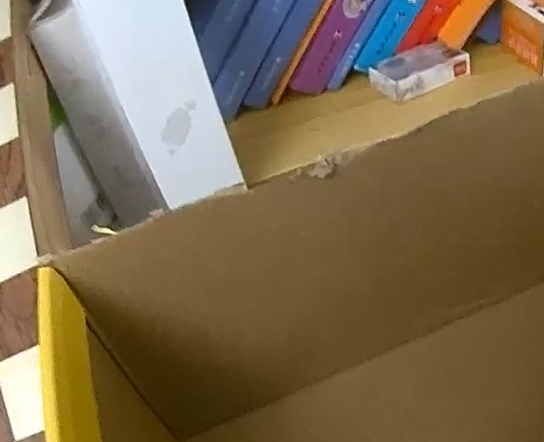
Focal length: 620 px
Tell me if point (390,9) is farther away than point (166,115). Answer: Yes.
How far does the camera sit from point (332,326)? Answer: Approx. 24.5 cm.
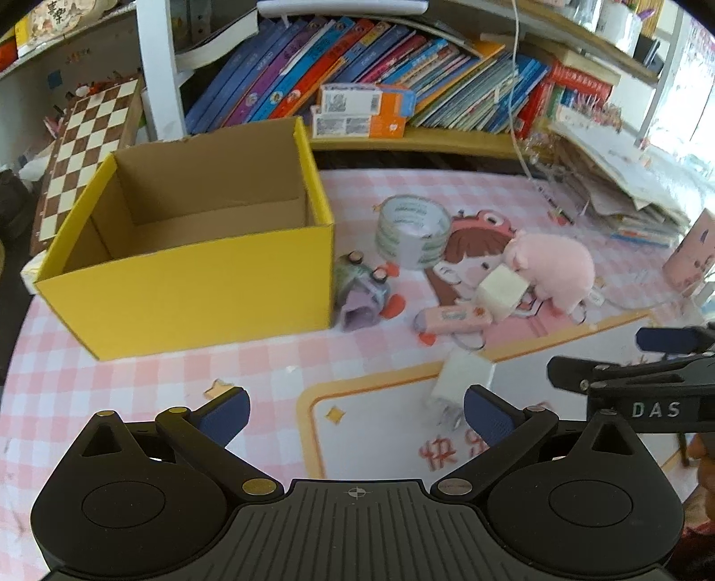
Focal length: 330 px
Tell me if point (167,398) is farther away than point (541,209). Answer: No.
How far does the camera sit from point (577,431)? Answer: Approx. 7.7 cm.
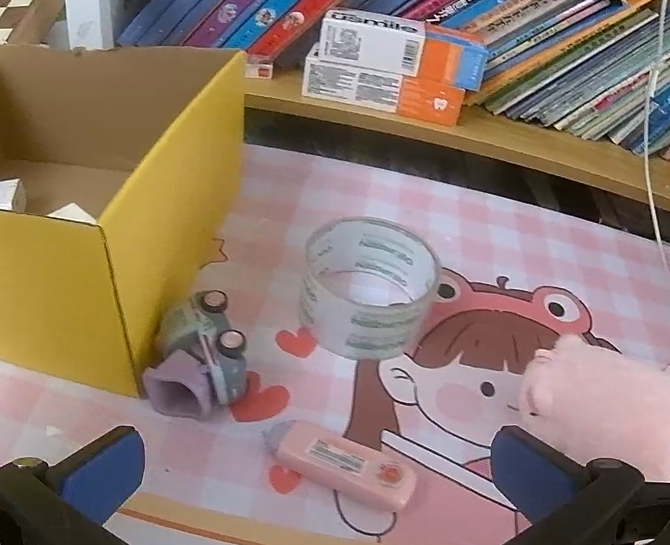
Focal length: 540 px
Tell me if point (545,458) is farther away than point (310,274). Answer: No.
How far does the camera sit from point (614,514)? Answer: Approx. 6.8 cm.
